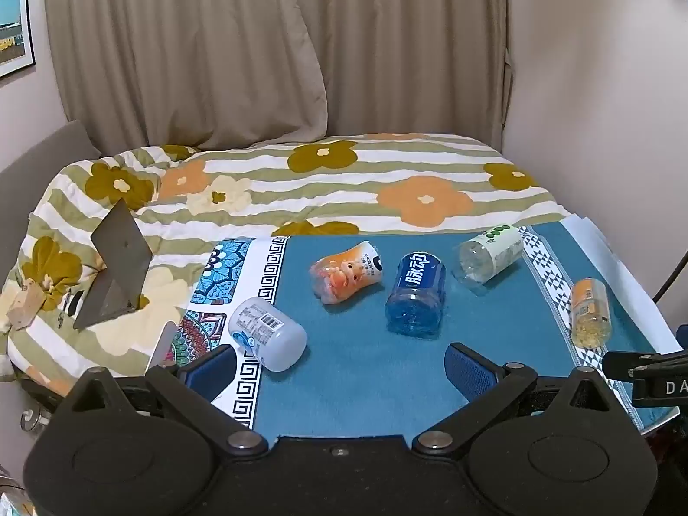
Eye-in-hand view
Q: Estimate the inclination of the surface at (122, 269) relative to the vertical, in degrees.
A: 6
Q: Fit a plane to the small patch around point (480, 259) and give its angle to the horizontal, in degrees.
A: 82
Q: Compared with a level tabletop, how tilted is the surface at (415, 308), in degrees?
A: 84
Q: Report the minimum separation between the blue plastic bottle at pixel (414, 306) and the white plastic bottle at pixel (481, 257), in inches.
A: 2.3
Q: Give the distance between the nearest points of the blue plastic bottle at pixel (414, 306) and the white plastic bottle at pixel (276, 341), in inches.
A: 3.7
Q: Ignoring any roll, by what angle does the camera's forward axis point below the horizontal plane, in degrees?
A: 41
